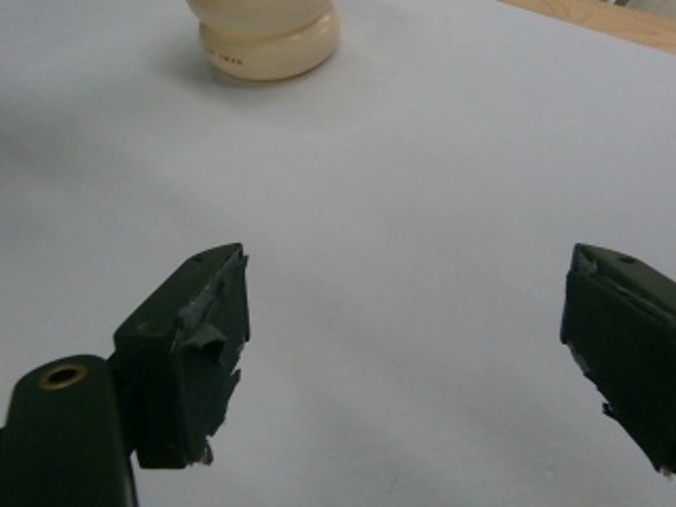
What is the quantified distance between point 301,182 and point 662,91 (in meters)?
0.25

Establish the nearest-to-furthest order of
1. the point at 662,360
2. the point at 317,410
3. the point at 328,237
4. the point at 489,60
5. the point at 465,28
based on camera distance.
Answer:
the point at 662,360, the point at 317,410, the point at 328,237, the point at 489,60, the point at 465,28

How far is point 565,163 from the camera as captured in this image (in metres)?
0.26

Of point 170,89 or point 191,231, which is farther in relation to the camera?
point 170,89

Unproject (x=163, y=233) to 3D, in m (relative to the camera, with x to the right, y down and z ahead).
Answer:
(-0.093, -0.011, 0.251)

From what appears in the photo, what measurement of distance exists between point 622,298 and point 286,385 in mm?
146

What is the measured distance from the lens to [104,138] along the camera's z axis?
30.5cm

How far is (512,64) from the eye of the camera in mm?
321

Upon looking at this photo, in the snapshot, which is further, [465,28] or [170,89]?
[465,28]

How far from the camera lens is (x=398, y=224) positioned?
241 millimetres

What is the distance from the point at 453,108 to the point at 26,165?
27.1 centimetres

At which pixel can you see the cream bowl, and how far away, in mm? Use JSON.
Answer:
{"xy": [265, 34], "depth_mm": 296}

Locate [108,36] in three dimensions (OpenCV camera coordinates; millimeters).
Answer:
(-188, -178, 386)

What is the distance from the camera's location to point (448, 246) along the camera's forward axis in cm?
23.0

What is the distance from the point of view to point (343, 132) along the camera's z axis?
290mm

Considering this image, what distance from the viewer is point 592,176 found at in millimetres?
250

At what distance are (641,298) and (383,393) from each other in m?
0.13

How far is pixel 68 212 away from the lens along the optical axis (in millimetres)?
266
